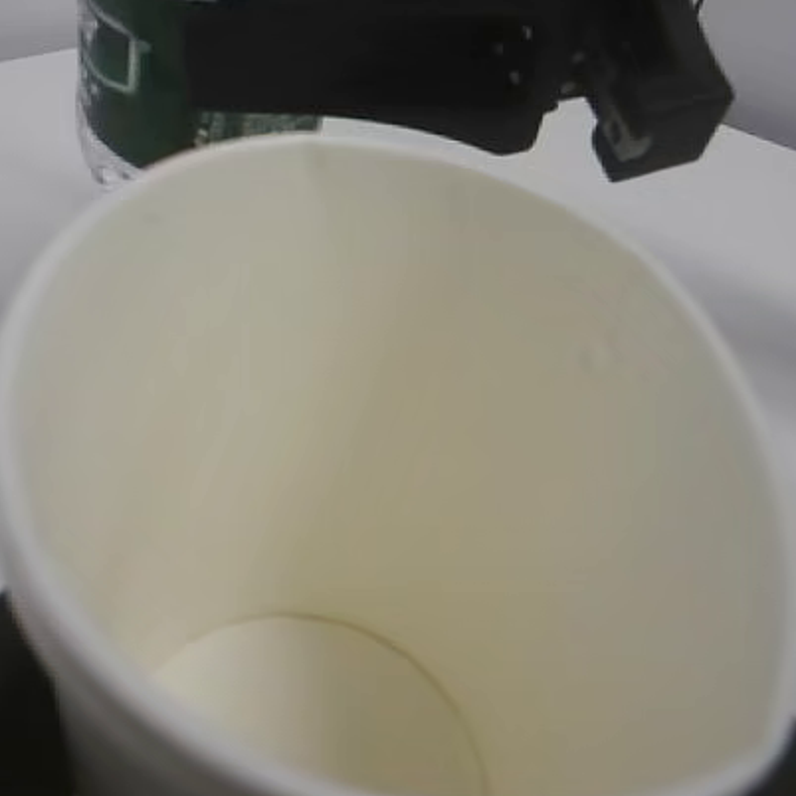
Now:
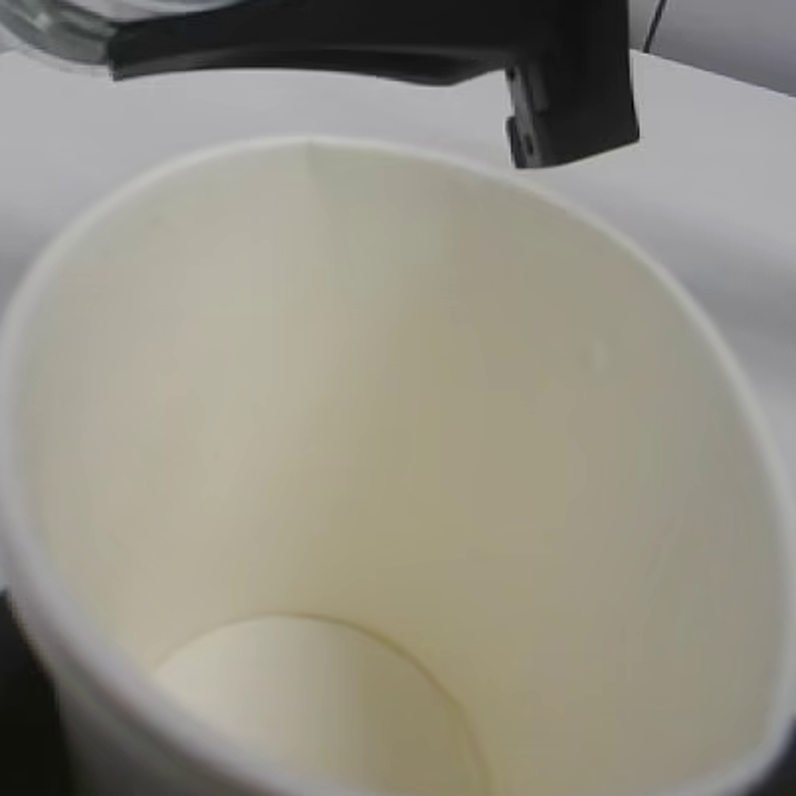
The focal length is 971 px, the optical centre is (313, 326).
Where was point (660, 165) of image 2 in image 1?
[685, 209]
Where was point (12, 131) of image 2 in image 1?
[62, 124]
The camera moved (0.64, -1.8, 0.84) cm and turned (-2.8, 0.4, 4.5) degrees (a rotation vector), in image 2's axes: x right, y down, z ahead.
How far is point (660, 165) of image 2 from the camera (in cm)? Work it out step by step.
Same point in image 1: (685, 209)
Lens distortion: small
Without the rotation = (685, 209) rotated by (2.8, -0.4, -4.5) degrees = (668, 132)
Disparity in y = 132 - 165 = -33 px
Pixels from centre = 132 - 326 = -194 px
Depth = (focal length * move down - pixels from centre * move ahead) / disparity = (971 * (-1.8) - (-194) * 0.84) / (-33) = (-1747.8 - (-162.96)) / (-33) = -1584.84 / (-33) = 48.0 cm
